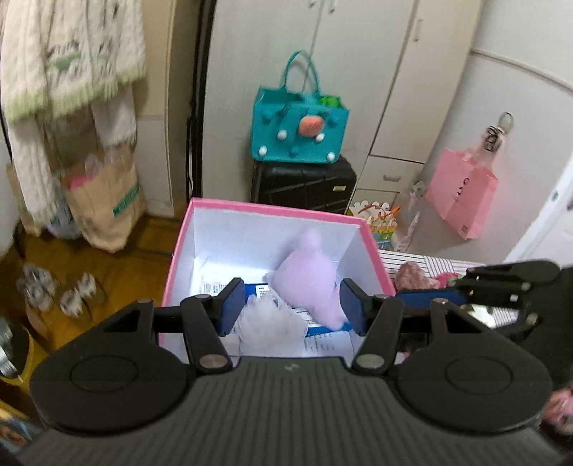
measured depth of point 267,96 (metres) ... 0.800
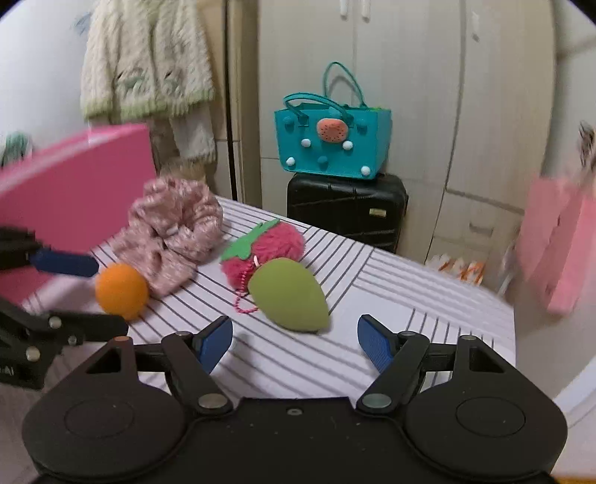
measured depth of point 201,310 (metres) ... 0.190
